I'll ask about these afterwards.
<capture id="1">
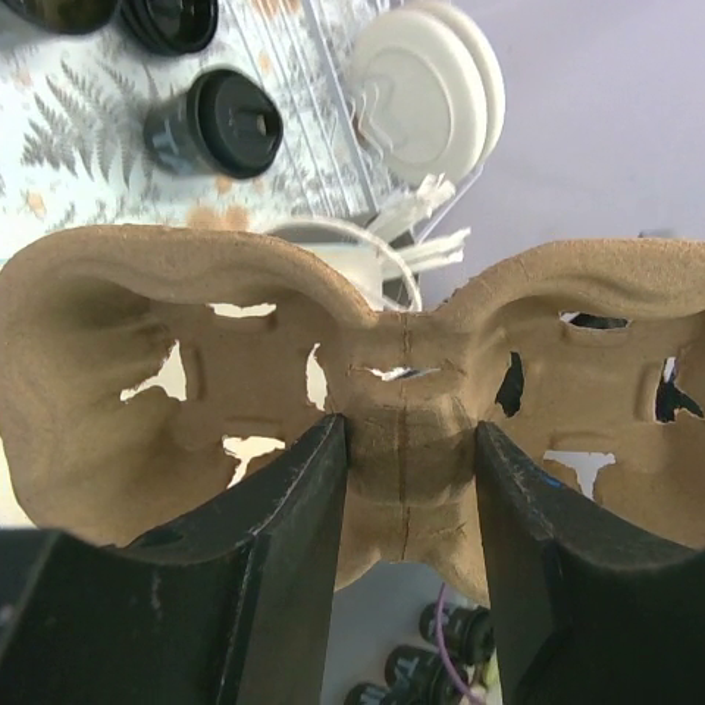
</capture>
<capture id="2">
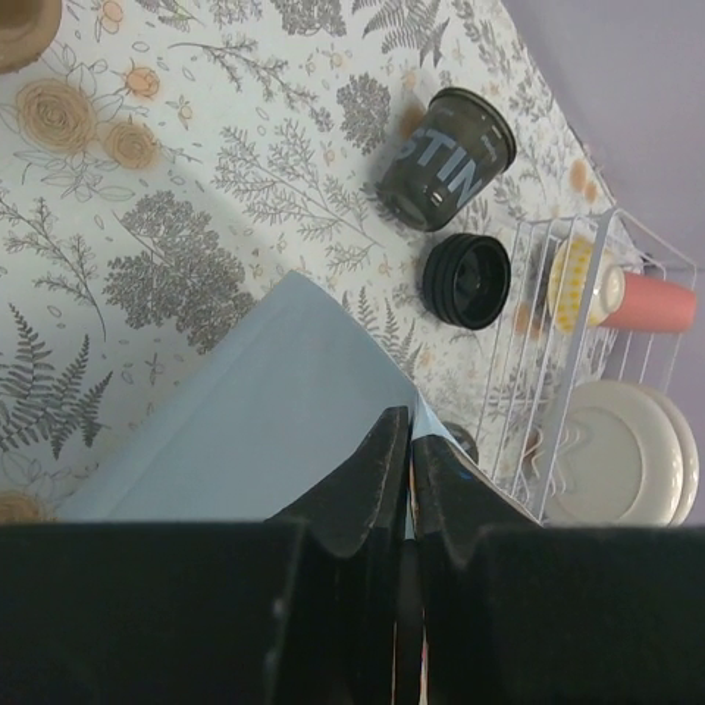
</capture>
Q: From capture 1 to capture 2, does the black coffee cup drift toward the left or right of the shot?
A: right
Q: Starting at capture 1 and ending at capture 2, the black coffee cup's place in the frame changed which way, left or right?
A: right
